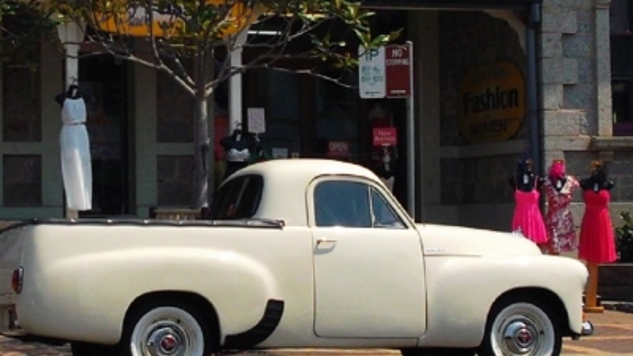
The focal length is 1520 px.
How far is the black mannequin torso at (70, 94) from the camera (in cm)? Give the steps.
Endpoints: (55, 99), (81, 90)
True size ~ 29.6 cm
Apparent size = sqrt((81 - 55)**2 + (99 - 90)**2) = 28 px
Distance = focal length * true size / apparent size = 1520 * 29.6 / 28 = 1606.9 cm
